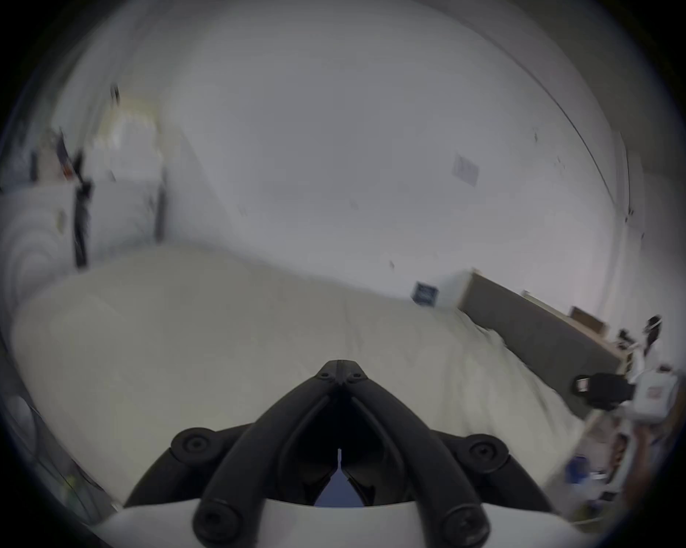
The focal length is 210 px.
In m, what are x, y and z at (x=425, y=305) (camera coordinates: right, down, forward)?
(0.530, 0.203, 1.268)

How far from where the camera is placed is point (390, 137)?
3.486 ft

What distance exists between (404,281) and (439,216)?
1.611 ft

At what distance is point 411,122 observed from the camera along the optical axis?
40.75 inches

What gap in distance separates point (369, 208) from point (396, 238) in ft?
0.830

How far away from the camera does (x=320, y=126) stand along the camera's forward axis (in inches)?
39.88

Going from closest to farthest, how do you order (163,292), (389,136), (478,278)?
(163,292)
(389,136)
(478,278)

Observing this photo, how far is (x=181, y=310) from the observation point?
0.484m

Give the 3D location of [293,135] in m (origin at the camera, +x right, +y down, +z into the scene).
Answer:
(-0.288, -0.805, 1.016)

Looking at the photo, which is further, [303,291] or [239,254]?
[239,254]

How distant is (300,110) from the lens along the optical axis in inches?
38.14

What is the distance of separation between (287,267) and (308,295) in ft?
1.301

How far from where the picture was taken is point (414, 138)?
1071mm

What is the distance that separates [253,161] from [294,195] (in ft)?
1.087

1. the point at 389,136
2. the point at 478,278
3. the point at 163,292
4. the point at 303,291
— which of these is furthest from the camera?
the point at 478,278

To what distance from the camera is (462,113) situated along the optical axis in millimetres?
1019

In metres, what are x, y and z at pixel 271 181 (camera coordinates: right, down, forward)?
(-0.413, -0.538, 1.082)

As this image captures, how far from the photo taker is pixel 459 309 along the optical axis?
1304mm

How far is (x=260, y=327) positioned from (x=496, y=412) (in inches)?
30.12

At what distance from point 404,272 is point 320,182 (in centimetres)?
76.6

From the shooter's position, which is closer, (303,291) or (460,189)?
(303,291)

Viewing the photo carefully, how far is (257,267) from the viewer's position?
1.008 m

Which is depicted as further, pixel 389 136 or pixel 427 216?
pixel 427 216
